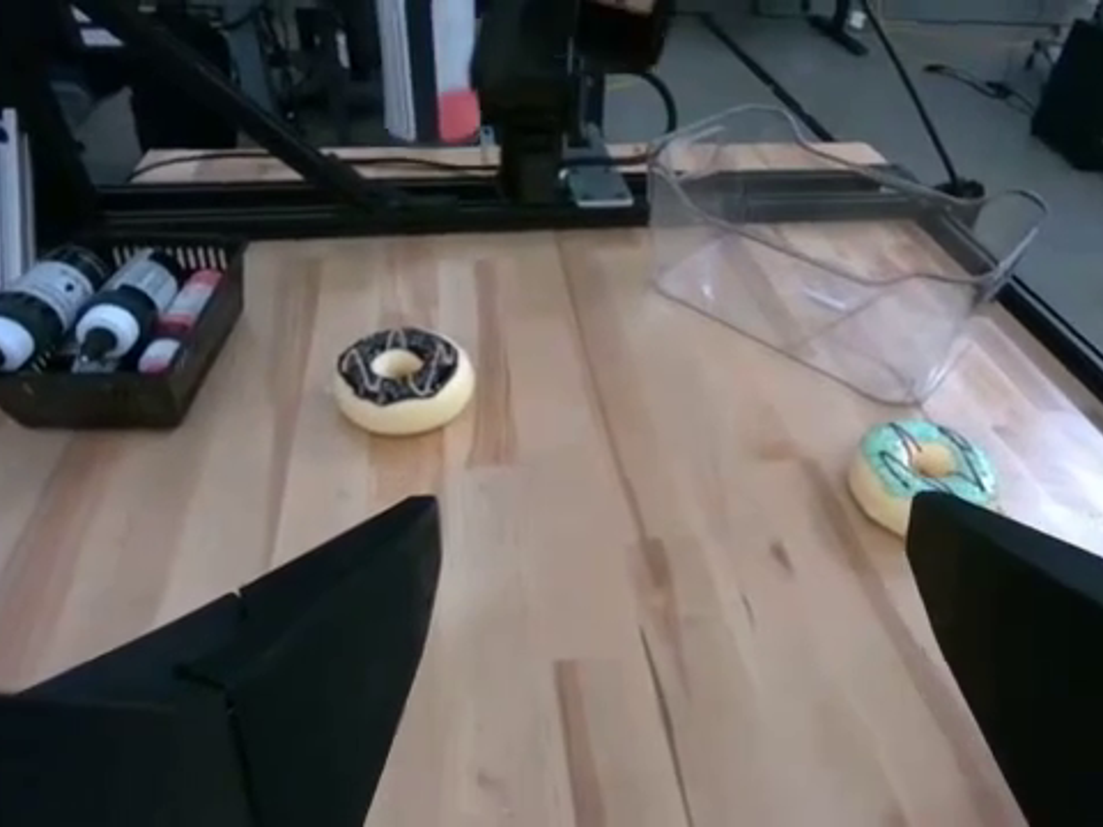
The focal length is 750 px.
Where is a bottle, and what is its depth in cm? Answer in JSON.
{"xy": [26, 318], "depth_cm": 39.8}
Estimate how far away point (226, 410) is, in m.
0.456
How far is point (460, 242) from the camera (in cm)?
63.2
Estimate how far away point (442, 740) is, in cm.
31.4
